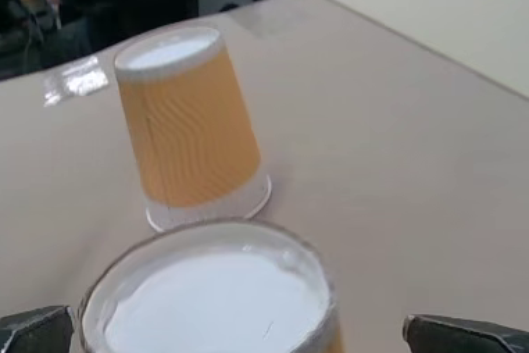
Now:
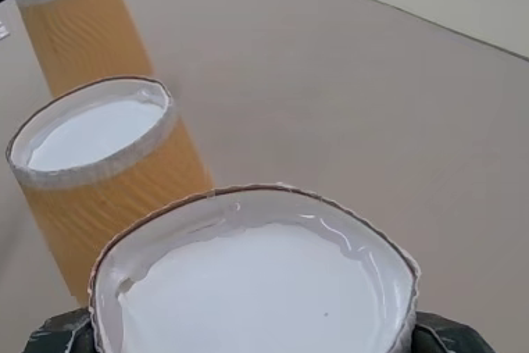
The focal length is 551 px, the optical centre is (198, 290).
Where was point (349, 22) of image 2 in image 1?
[501, 128]
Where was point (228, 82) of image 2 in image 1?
[346, 184]
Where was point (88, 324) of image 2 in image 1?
on the gripper
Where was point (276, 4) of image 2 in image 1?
[410, 92]
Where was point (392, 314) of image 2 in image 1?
moved
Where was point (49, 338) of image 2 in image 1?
on the gripper
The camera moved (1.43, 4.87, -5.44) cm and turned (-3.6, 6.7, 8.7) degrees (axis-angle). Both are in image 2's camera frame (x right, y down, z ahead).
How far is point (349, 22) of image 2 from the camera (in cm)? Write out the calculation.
Match in image 1: (501, 128)
Lens distortion: small
Without the rotation = (501, 128) rotated by (3.6, -6.7, -8.7) degrees = (399, 61)
Disparity in x = 399 − 349 = 50 px
Pixels from centre = 399 − 198 = 201 px
Depth = (focal length × move right − pixels from centre × move ahead) / disparity = (551 × 1.43 − 201 × (-5.44)) / 50 = (787.93 − (-1093.44)) / 50 = 1881.37 / 50 = 37.6 cm
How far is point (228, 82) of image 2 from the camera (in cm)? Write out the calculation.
Match in image 1: (346, 184)
Lens distortion: small
Without the rotation = (346, 184) rotated by (3.6, -6.7, -8.7) degrees = (261, 134)
Disparity in y = 134 − 82 = 52 px
Pixels from centre = 134 − 290 = -156 px
Depth = (focal length × move down − pixels from centre × move ahead) / disparity = (551 × 4.87 − (-156) × (-5.44)) / 52 = (2683.37 − 848.64) / 52 = 1834.73 / 52 = 35.3 cm
